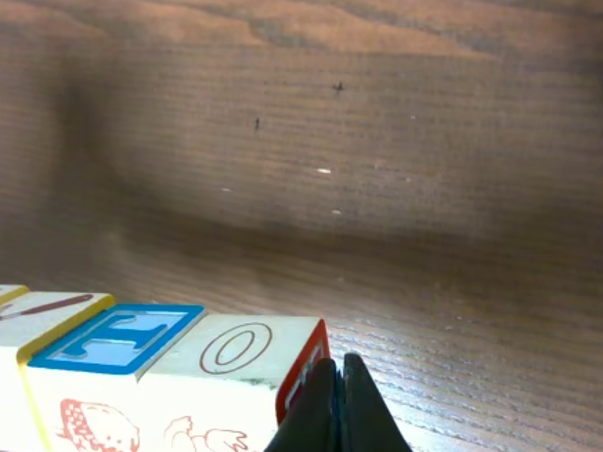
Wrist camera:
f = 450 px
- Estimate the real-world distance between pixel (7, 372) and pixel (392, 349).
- about 0.119 metres
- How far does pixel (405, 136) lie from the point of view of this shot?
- about 0.177 metres
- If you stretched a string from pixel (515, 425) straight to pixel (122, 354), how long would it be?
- about 0.128 metres
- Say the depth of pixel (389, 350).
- about 0.166 metres
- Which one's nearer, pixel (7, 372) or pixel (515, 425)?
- pixel (7, 372)
